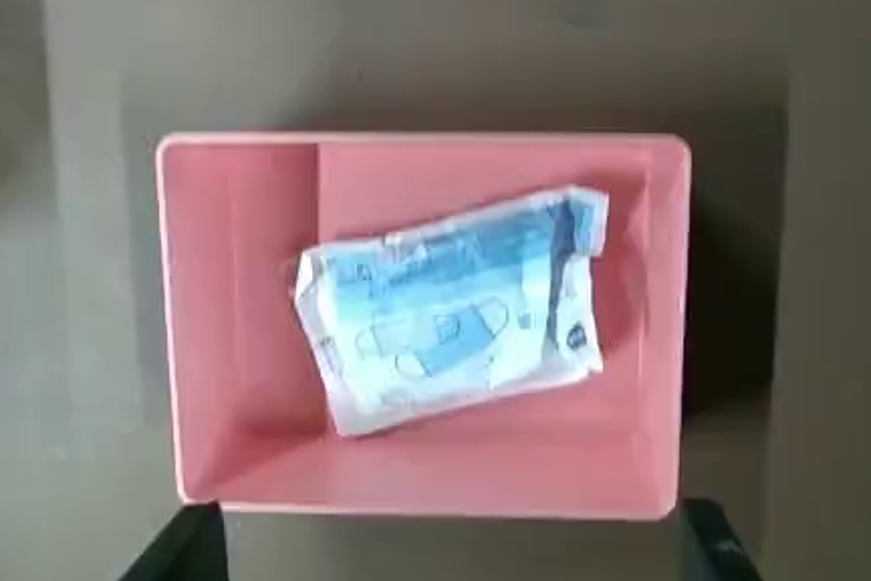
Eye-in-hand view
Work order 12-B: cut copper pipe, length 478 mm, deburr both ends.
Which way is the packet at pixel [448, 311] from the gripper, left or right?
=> left
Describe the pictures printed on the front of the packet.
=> The packet is printed with drawings of face masks with ear loops.
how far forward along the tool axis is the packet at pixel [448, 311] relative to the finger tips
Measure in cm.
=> 40
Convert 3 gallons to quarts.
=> 3 gallons is equal to 12 quarts.
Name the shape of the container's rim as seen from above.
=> The rim is a rectangle with rounded corners.
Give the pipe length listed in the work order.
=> 478 mm
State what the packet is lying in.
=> The packet is lying in a pink plastic bin.
